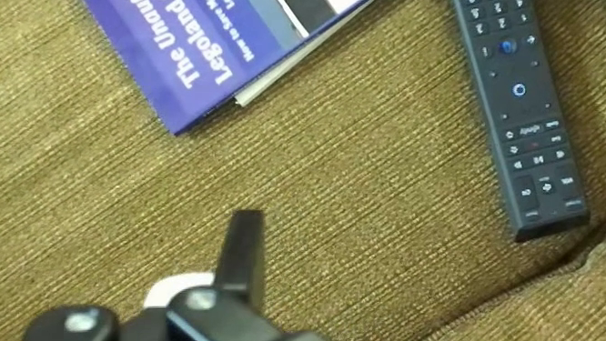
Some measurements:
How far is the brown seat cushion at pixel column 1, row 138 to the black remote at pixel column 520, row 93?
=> About 32.5 centimetres.
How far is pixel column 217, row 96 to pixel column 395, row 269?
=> About 15.2 centimetres.
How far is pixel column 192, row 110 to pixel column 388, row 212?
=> About 13.6 centimetres.
